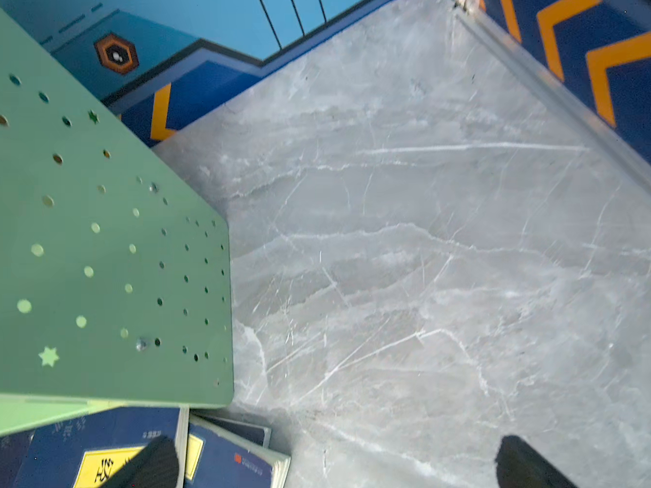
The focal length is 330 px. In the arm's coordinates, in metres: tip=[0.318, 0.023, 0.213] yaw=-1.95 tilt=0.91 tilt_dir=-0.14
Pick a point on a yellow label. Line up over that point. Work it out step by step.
Yellow label: at (195, 443)
Spot straight below the gripper: (403, 429)
Error right in the picture ≈ -0.179 m
Error up in the picture ≈ -0.010 m
Picture right, in the arm's axes = (cos(yaw), sin(yaw)) = (cos(-1.95), sin(-1.95)) = (-0.370, -0.929)
Picture up, in the arm's axes = (-sin(yaw), cos(yaw)) = (0.929, -0.370)
Move = error right · picture right + error up · picture up = -0.179 · (-0.370, -0.929) + (-0.010) · (0.929, -0.370) = (0.057, 0.170) m
Target = tip + move = (0.318, 0.023) + (0.057, 0.170) = (0.375, 0.193) m
Distance to move = √(0.057² + 0.170²) = 0.179 m
Lined up to begin with (within 0.02 m)? 0.179 ≥ 0.02, so no
